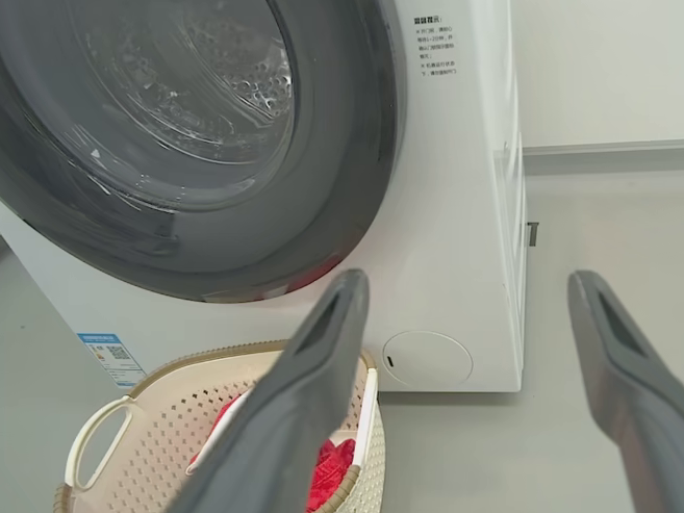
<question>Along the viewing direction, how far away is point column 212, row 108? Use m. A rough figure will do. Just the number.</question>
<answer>0.54</answer>
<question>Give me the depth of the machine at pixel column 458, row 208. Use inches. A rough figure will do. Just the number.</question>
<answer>19</answer>
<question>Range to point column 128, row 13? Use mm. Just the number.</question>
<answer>512</answer>
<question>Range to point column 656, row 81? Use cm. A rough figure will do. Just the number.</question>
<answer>87</answer>
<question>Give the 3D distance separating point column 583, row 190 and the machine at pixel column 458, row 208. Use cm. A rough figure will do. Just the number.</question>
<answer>68</answer>
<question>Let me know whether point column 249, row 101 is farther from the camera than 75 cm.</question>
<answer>Nope</answer>
